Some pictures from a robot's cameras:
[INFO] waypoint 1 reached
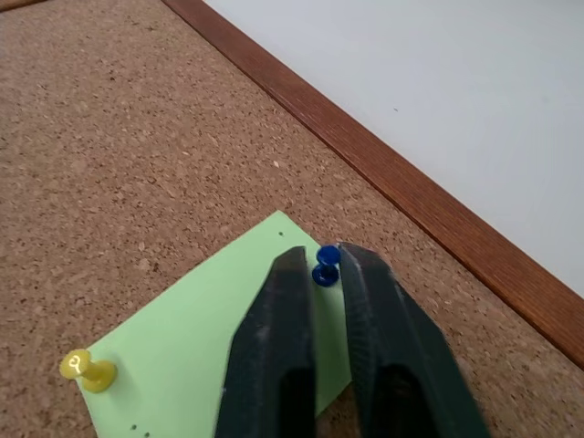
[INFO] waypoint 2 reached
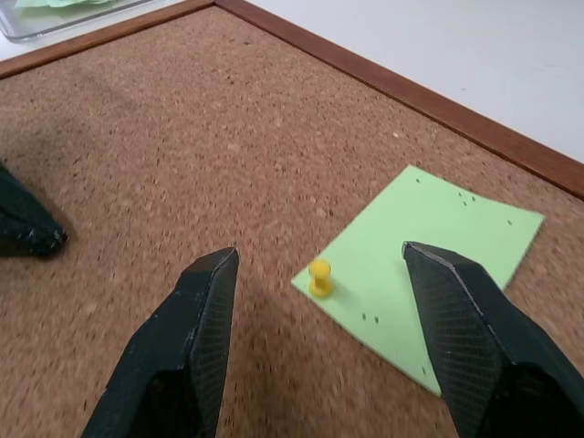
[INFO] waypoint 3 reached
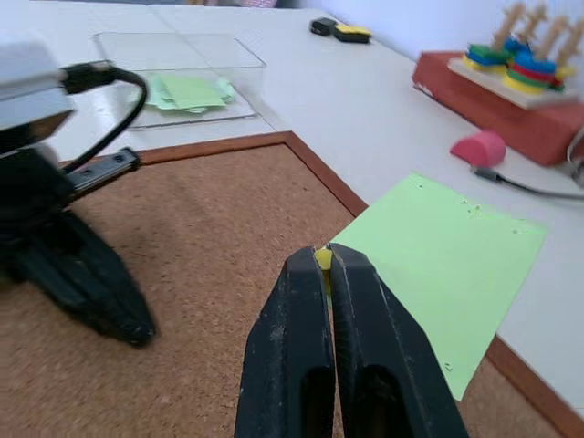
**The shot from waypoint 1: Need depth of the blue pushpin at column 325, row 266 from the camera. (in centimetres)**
9.6

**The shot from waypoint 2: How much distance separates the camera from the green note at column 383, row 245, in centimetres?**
12.7

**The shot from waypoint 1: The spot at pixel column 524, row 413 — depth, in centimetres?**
8.9

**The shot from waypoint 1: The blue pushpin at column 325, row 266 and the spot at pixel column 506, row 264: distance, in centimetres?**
6.0

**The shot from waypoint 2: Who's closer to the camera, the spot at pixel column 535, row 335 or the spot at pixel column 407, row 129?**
spot at pixel column 535, row 335

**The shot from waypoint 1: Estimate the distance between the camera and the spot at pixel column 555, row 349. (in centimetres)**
9.8

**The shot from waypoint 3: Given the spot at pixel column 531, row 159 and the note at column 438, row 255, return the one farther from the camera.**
spot at pixel column 531, row 159

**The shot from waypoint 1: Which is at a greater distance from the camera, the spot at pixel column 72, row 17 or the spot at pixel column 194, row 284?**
spot at pixel column 72, row 17

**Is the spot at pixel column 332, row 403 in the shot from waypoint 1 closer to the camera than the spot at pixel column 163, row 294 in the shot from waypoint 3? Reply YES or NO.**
YES

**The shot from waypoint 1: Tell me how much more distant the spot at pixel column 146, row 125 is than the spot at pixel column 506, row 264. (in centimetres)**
3.5

